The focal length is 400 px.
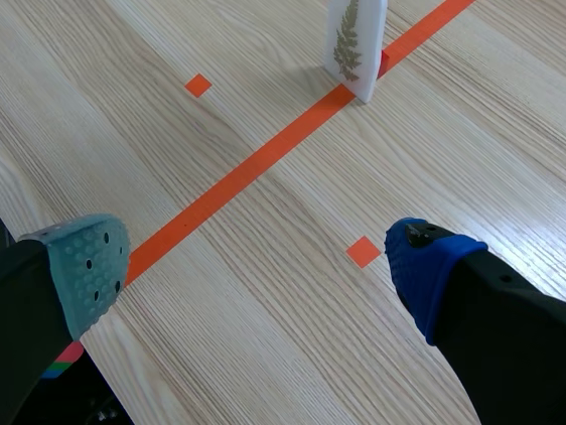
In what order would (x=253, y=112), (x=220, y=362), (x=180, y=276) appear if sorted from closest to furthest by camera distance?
(x=220, y=362)
(x=180, y=276)
(x=253, y=112)

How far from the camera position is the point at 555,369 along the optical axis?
63mm

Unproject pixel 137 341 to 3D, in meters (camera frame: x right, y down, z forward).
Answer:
(-0.111, 0.099, 0.300)

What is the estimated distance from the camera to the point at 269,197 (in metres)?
0.33

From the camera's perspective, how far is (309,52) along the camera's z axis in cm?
37.9

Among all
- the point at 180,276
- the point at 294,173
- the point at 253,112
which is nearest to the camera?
the point at 180,276

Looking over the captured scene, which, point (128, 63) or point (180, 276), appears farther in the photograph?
point (128, 63)

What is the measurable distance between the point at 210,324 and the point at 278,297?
5.5 cm

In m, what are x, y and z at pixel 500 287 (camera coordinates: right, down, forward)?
(0.044, 0.015, 0.077)

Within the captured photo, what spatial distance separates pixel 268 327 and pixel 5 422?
8.71 inches

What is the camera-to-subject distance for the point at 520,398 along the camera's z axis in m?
0.07

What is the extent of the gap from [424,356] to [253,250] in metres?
0.15

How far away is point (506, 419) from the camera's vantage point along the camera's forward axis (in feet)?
0.24

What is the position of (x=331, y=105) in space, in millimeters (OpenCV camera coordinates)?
(44, -97, 357)

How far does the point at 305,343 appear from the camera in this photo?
289mm

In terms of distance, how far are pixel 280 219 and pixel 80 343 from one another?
185 millimetres

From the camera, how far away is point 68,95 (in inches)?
15.14

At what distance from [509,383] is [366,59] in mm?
284

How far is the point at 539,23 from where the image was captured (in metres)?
0.37

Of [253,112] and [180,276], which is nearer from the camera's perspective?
[180,276]

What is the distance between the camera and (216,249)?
319 millimetres

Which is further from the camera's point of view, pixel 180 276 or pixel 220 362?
pixel 180 276

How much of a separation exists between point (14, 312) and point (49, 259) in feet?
0.05
